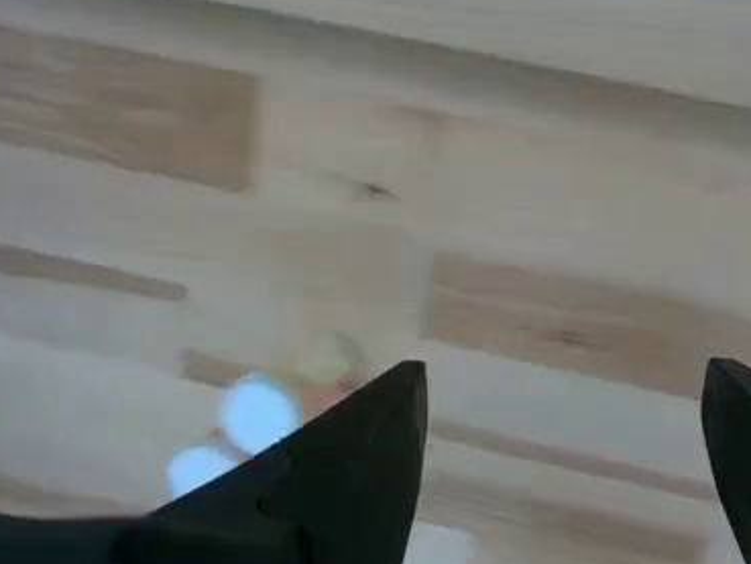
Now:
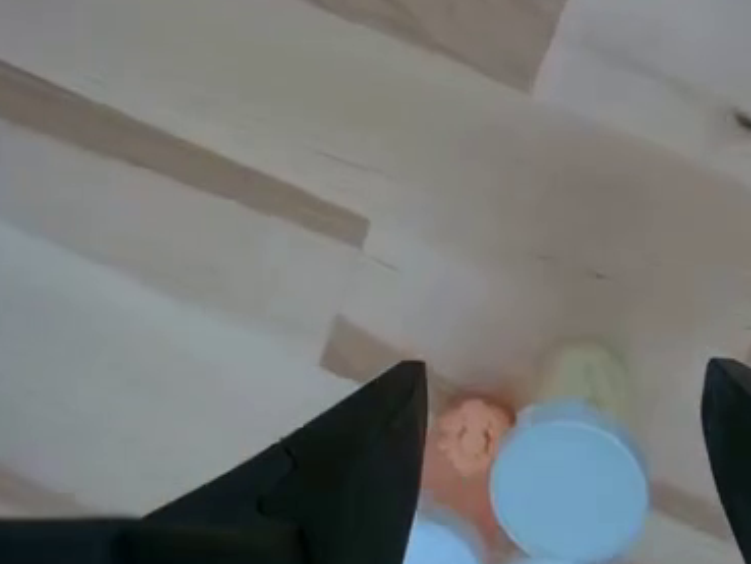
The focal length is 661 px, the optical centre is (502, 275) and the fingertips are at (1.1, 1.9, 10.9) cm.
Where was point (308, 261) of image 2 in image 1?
[156, 317]
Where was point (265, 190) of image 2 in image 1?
[116, 278]
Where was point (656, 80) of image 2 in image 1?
[314, 174]
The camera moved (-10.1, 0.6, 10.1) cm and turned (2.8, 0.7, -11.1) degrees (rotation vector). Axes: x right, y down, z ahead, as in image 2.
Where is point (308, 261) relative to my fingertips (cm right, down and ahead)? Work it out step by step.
Same point in image 1: (156, 317)
Lens distortion: small
With the camera's turn undone = (156, 317) rotated by (-2.8, -0.7, 11.1) degrees = (140, 281)
Shift in x = 140 - 308 = -168 px
Pixels from centre = 140 - 502 = -362 px
Depth = (focal length * move right - pixels from centre * move ahead) / shift = (661 * (-10.1) - (-362) * 10.1) / (-168) = (-6676.1 - (-3656.2)) / (-168) = -3019.9 / (-168) = 18.0 cm
Right of the camera = (x - centre x) * depth / focal length = (308 - 502) * 18.0 / 661 = -5.3 cm
Down from the camera = (y - centre y) * depth / focal length = (261 - 275) * 18.0 / 661 = -0.4 cm
Offset = (right, down, depth) - fingertips = (-5.3, -0.4, 18.0) - (1.1, 1.9, 10.9) = (-6.4, -2.3, 7.1) cm
Would closing now pinch that exact spot? no
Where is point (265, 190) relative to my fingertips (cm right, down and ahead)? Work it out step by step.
Same point in image 1: (116, 278)
Lens distortion: small
With the camera's turn undone = (116, 278) rotated by (-2.8, -0.7, 11.1) degrees = (109, 235)
Shift in x = 109 - 265 = -156 px
Pixels from centre = 109 - 502 = -393 px
Depth = (focal length * move right - pixels from centre * move ahead) / shift = (661 * (-10.1) - (-393) * 10.1) / (-156) = (-6676.1 - (-3969.3)) / (-156) = -2706.8 / (-156) = 17.4 cm
Right of the camera = (x - centre x) * depth / focal length = (265 - 502) * 17.4 / 661 = -6.2 cm
Down from the camera = (y - centre y) * depth / focal length = (190 - 275) * 17.4 / 661 = -2.2 cm
Offset = (right, down, depth) - fingertips = (-6.2, -2.2, 17.4) - (1.1, 1.9, 10.9) = (-7.3, -4.1, 6.5) cm
Would closing now pinch that exact spot? no
